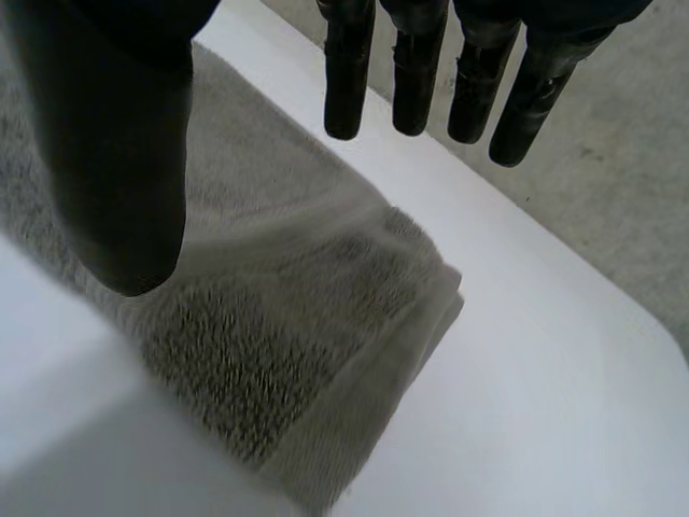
the spot at pixel 628,241 depth:
55.0 centimeters
the spot at pixel 658,259 depth:
54.0 centimeters
the spot at pixel 380,144 depth:
48.8 centimeters
the spot at pixel 376,135 depth:
50.5 centimeters
the spot at pixel 608,223 depth:
55.5 centimeters
the spot at pixel 622,273 depth:
56.4 centimeters
